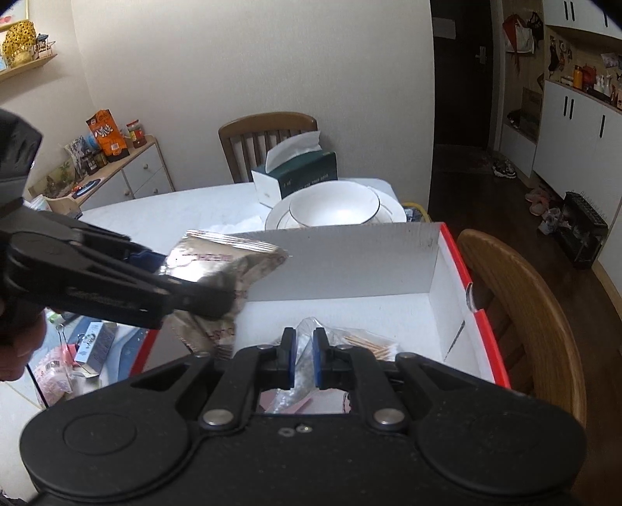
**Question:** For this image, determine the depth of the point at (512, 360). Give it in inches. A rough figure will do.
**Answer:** 13 inches

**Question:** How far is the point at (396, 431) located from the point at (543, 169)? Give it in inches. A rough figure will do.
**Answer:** 100 inches

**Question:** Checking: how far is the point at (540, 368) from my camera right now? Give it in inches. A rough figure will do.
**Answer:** 10 inches

